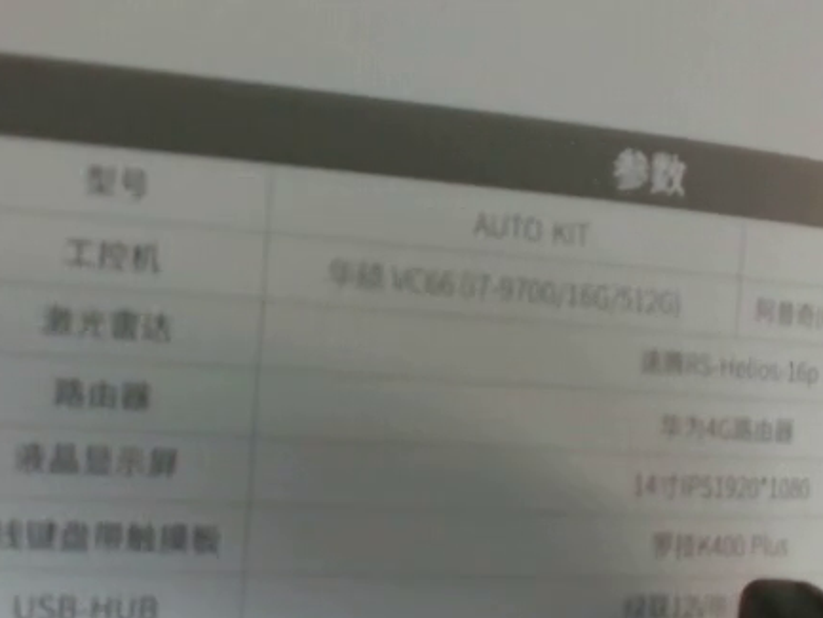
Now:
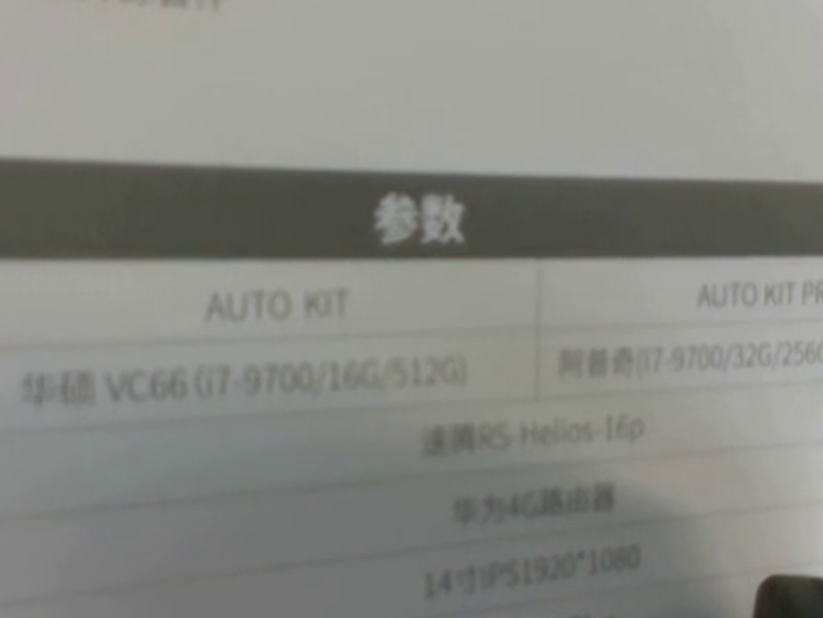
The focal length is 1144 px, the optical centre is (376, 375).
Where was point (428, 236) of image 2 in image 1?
[656, 187]
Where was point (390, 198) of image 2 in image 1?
[627, 152]
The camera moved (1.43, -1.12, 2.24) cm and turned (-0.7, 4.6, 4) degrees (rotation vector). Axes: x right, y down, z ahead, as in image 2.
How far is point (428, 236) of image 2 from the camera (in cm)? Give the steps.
In image 1: (656, 187)
Lens distortion: small
With the camera's turn undone = (656, 187) rotated by (0.7, -4.6, -4) degrees = (547, 160)
Disparity in x = 547 - 428 = 119 px
Pixels from centre = 547 - 376 = 171 px
Depth = (focal length * move right - pixels from centre * move ahead) / disparity = (1144 * 1.43 - 171 * 2.24) / 119 = (1635.92 - 383.04) / 119 = 1252.88 / 119 = 10.5 cm
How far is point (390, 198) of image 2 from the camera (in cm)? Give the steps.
In image 1: (627, 152)
Lens distortion: small
With the camera's turn undone = (627, 152) rotated by (0.7, -4.6, -4) degrees = (516, 127)
Disparity in x = 516 - 390 = 126 px
Pixels from centre = 516 - 376 = 140 px
Depth = (focal length * move right - pixels from centre * move ahead) / disparity = (1144 * 1.43 - 140 * 2.24) / 126 = (1635.92 - 313.6) / 126 = 1322.32 / 126 = 10.5 cm
